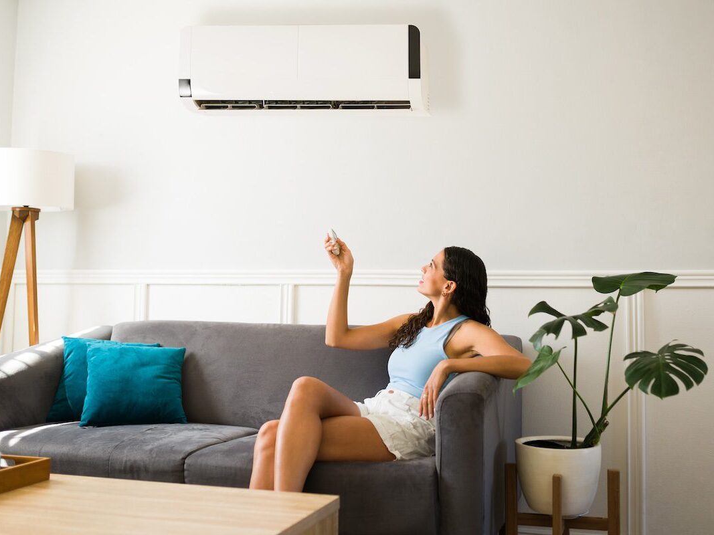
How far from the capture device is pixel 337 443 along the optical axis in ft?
6.72

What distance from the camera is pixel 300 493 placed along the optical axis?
1543 millimetres

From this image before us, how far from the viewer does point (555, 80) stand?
9.84ft

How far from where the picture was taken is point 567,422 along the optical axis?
2881mm

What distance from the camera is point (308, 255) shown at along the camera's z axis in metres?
3.18

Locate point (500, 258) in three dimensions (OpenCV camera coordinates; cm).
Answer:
(59, -4, 298)

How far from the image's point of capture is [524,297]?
2943 millimetres

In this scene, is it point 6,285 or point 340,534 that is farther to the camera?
point 6,285

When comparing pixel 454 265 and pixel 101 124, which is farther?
pixel 101 124

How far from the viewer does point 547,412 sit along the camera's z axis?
2899mm

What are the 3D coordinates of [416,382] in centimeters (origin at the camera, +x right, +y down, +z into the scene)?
(19, 37, 233)

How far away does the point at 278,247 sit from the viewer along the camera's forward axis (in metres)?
3.21

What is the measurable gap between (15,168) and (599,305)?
2.42m

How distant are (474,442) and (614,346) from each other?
1.17 m

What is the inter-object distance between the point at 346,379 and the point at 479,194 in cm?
98

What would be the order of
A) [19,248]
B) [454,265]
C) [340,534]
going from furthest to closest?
[19,248] > [454,265] > [340,534]

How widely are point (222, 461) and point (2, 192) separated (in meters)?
1.73

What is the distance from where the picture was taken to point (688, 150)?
286cm

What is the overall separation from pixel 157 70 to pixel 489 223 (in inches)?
67.2

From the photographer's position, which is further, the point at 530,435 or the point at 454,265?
the point at 530,435

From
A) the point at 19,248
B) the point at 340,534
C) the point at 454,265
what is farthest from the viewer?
the point at 19,248

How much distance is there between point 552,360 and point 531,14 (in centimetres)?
170

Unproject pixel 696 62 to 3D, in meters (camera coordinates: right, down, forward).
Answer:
(1.34, -0.81, 2.88)
